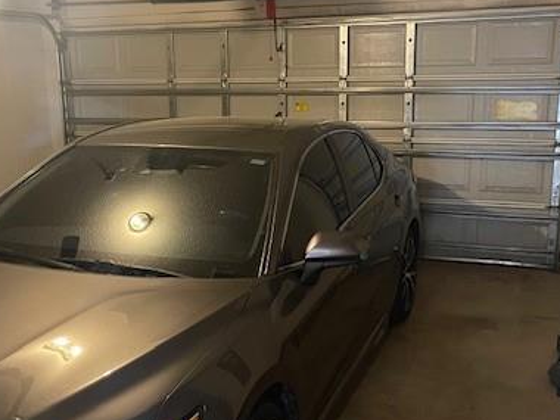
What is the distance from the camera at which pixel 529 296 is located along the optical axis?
532 cm

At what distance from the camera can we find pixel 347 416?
336 cm

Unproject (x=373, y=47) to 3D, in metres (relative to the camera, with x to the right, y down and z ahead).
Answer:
(0.82, -1.42, 6.40)

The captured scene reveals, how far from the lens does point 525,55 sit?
5.97 metres

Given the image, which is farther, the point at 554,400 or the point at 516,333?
the point at 516,333

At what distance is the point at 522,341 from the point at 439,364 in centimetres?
72

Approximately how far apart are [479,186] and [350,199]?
3.24 meters

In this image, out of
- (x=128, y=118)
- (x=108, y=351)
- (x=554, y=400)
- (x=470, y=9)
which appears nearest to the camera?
(x=108, y=351)

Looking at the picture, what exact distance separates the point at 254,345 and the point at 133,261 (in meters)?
0.57

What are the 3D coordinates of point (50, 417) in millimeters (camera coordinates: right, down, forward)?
(-543, 493, 1666)

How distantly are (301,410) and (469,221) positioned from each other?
4230mm

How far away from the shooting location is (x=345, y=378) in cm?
309

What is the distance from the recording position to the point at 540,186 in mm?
6133

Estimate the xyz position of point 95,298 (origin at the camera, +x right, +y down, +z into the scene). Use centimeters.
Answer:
(-58, 28, 221)

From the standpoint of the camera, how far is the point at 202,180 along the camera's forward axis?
109 inches

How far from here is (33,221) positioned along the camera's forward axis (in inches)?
107

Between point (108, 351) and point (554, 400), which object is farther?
point (554, 400)

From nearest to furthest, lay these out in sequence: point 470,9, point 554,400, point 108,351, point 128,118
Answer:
point 108,351 < point 554,400 < point 470,9 < point 128,118

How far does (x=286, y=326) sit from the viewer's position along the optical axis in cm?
239

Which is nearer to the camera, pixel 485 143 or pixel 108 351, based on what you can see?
pixel 108 351

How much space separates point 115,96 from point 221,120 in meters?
4.58

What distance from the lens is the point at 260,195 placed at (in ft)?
8.82

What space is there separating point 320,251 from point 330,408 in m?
0.74
